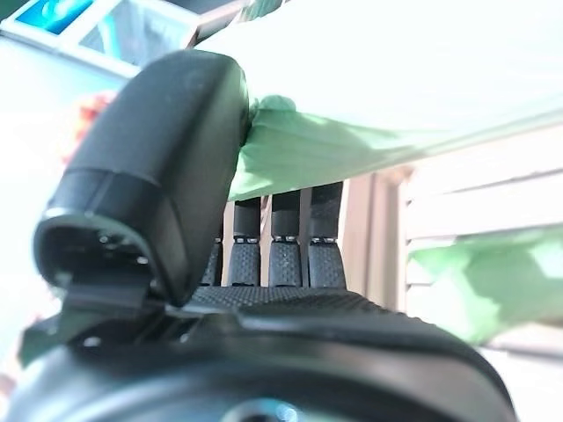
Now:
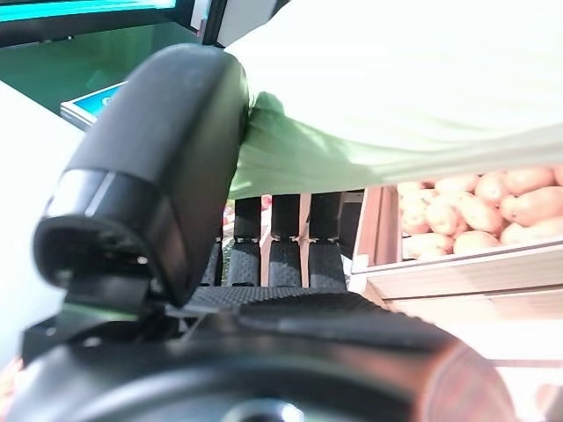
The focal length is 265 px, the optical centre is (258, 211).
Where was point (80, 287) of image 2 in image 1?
on the gripper
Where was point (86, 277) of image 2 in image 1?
on the gripper
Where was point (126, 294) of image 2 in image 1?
on the gripper
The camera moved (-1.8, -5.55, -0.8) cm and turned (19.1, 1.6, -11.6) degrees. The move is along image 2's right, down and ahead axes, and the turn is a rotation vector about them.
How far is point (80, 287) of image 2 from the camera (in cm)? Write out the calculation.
Match in image 1: it moves with the camera, so can't triangulate
Depth by eye ≈ 5.0 cm
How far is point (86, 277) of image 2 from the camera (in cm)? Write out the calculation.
Match in image 1: it moves with the camera, so can't triangulate
Depth by eye ≈ 5.1 cm
